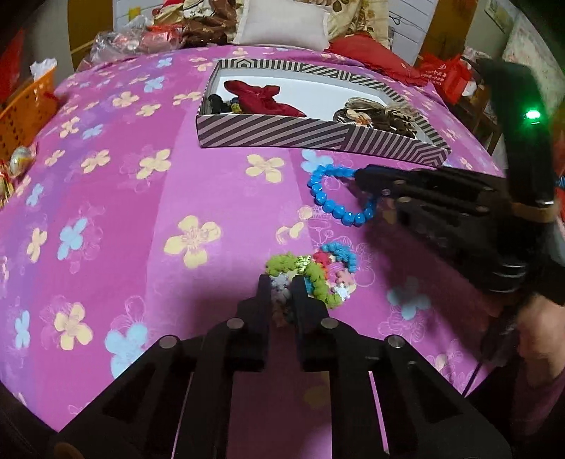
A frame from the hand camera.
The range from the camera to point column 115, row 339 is 9.7 cm.
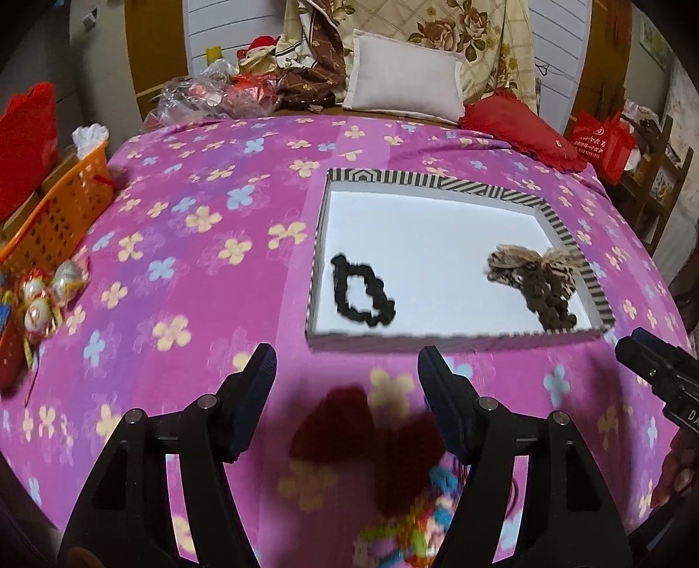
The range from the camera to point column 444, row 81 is 68.1 cm.
